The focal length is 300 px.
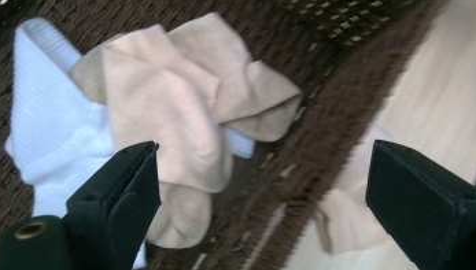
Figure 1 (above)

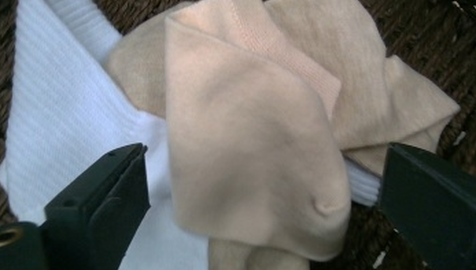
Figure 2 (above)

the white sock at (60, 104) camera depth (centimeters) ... 12.2
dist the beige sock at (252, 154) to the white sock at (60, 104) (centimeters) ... 8.2
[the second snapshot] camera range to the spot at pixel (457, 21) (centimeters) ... 18.0
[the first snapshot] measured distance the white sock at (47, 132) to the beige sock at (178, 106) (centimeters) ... 9.6
